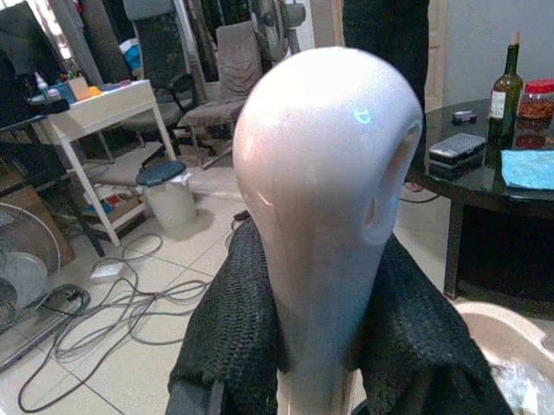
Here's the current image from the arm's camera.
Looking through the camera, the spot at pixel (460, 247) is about 94.3 cm away.
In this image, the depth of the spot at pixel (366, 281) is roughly 5.9 cm.
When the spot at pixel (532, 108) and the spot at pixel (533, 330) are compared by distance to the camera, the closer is the spot at pixel (533, 330).
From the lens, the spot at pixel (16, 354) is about 113.4 cm away.
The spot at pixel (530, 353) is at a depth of 46.8 cm.
